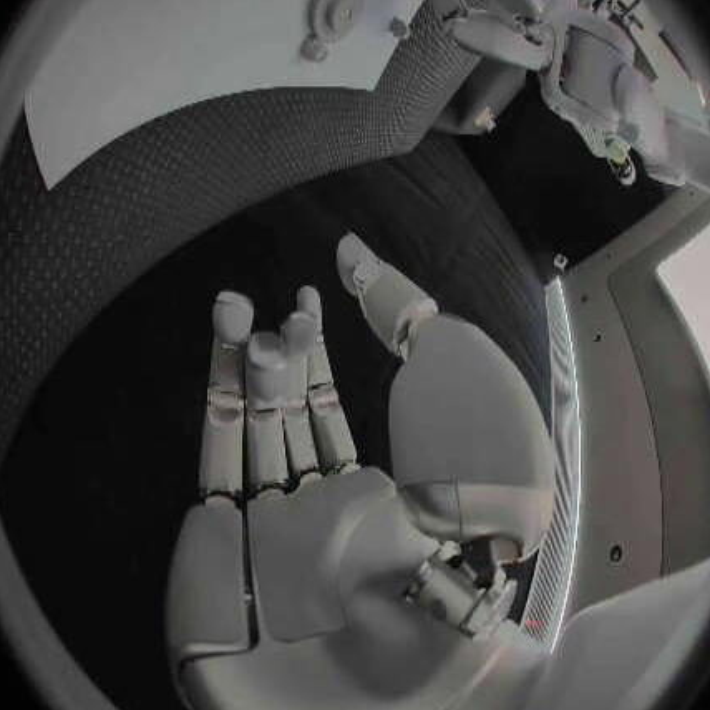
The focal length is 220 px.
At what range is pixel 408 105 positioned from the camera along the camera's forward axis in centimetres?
36.1

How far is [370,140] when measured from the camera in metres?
0.388

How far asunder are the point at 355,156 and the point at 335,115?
0.537 feet

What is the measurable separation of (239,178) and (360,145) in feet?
0.919

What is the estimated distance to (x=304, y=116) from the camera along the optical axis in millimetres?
214

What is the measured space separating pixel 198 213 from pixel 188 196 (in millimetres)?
29

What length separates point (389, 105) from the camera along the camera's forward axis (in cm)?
31.6

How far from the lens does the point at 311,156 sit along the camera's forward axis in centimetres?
29.4

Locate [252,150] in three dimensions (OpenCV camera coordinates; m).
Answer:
(-0.119, -0.187, 0.198)

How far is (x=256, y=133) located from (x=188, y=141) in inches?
3.20

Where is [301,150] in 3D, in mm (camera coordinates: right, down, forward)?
(-79, -235, 263)

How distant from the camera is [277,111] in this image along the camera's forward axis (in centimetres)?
18.0

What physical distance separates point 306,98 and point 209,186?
0.455ft

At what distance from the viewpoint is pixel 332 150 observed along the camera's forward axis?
32.2cm

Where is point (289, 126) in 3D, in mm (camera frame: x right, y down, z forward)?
(-82, -223, 211)

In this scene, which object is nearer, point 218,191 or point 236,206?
point 218,191

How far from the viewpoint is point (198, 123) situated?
4.78 inches

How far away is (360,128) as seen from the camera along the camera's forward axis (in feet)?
1.067

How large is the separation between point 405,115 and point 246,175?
405mm
